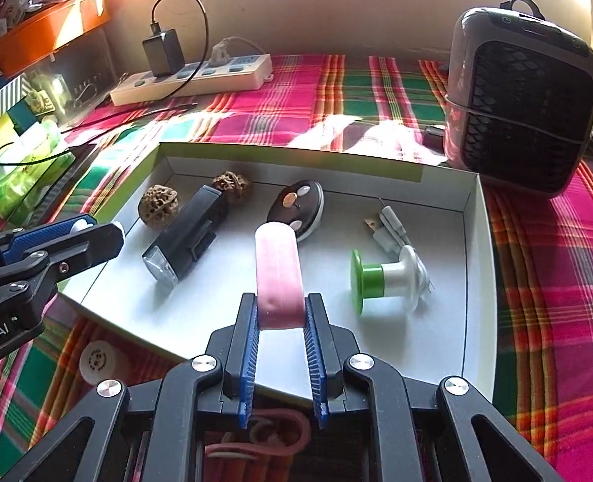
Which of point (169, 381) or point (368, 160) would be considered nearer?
point (169, 381)

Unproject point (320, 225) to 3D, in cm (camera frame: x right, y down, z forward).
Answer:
(1.5, -1.0, 20.1)

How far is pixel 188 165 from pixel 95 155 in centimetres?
15.5

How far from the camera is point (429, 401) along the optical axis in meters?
0.07

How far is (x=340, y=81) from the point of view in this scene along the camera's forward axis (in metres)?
0.35

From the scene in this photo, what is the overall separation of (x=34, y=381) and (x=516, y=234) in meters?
0.35

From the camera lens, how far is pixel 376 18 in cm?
38.2

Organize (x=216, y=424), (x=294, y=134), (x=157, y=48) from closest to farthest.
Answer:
(x=216, y=424), (x=294, y=134), (x=157, y=48)

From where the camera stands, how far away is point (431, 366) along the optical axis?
137 millimetres

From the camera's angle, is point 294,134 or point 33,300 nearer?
point 33,300

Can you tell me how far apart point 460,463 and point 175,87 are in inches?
17.89

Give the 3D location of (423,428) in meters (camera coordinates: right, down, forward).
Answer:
(0.035, 0.050, 0.068)

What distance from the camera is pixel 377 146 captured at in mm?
249

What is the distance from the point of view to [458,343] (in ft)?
0.46

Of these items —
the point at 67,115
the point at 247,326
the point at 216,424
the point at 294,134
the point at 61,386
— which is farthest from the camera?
the point at 67,115

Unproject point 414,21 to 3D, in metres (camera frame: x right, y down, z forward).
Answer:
(0.190, -0.334, 0.369)

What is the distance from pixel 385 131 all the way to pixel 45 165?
38.9cm

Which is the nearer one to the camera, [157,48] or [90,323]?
[90,323]

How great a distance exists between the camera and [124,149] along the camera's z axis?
0.30m

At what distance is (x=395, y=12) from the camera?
1.204 ft

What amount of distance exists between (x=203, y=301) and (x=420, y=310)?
12.3 cm

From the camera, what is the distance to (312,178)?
0.21 meters

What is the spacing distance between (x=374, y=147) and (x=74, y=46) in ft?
1.77
